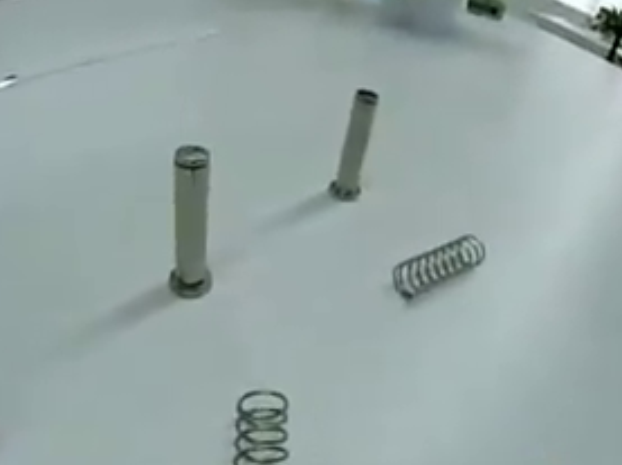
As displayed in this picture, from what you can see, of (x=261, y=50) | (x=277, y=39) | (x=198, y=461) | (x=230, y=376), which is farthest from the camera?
(x=277, y=39)

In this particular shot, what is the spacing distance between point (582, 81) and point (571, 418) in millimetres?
858

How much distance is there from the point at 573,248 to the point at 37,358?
28.8cm

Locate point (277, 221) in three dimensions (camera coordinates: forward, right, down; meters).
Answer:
(0.225, -0.016, -0.005)

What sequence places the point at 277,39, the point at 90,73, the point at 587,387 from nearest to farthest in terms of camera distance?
1. the point at 587,387
2. the point at 90,73
3. the point at 277,39

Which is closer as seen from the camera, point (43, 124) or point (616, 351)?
point (616, 351)

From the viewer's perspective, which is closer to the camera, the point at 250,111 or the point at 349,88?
the point at 250,111

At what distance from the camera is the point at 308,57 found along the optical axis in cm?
47.0

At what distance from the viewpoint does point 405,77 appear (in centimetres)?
47.3

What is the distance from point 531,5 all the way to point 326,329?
5892 mm

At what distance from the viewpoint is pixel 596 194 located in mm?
342

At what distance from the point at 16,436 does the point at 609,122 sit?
2.412ft

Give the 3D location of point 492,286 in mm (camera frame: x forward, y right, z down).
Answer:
(216, 88, 24)

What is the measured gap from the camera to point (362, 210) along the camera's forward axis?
0.246 metres

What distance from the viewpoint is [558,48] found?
46.21 inches

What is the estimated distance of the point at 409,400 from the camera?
0.155 metres

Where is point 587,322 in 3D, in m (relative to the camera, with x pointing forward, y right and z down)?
(0.208, 0.141, 0.040)

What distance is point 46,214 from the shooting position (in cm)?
20.3

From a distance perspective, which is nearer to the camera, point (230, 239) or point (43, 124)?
point (230, 239)

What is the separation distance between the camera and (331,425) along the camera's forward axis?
0.142 m

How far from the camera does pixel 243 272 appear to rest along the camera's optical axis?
19.3cm

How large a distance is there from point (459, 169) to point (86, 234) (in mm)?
236

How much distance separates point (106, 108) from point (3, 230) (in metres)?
0.145
